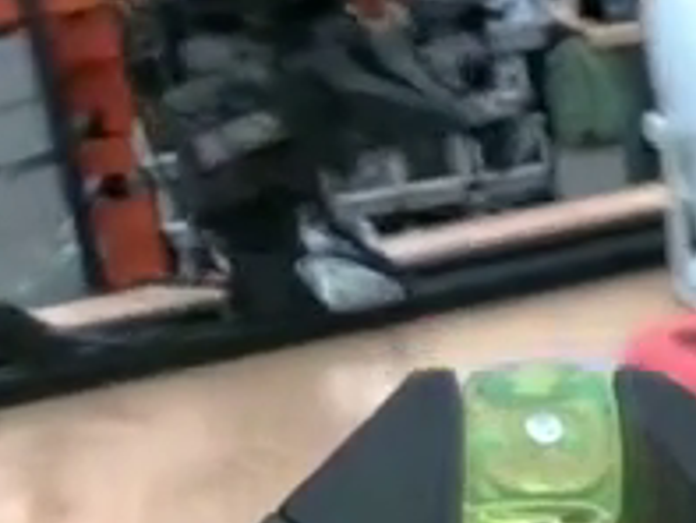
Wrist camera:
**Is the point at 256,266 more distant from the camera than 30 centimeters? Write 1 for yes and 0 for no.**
1

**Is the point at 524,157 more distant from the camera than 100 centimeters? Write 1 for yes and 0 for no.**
1

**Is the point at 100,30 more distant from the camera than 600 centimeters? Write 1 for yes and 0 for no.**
0

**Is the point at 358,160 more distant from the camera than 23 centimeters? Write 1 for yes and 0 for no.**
1

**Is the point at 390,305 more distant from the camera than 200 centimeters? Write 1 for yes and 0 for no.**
0

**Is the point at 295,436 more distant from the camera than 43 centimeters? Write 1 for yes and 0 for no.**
1

